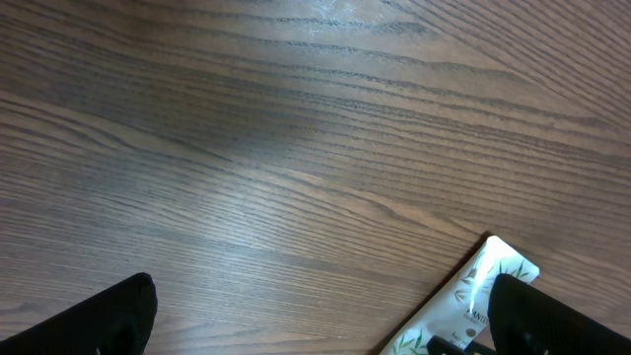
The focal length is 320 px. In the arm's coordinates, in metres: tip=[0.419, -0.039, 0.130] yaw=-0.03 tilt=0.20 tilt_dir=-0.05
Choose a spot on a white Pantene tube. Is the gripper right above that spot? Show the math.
White Pantene tube: at (452, 317)
Where the gripper would land: (276, 139)
Error right in the image ~ 0.165 m
Error up in the image ~ -0.190 m
Image right, in the arm's axes = (cos(yaw), sin(yaw)) = (cos(-0.03), sin(-0.03)) = (1.000, -0.030)
Image up, in the arm's axes = (-sin(yaw), cos(yaw)) = (0.030, 1.000)
Move = error right * image right + error up * image up = 0.165 * (1.000, -0.030) + (-0.190) * (0.030, 1.000) = (0.159, -0.195) m
Goal = tip + move = (0.419, -0.039) + (0.159, -0.195) = (0.578, -0.234) m
Distance to move = sqrt(0.159**2 + (-0.195)**2) = 0.252 m
Lined up (within 0.02 m)? 0.252 >= 0.02, so no
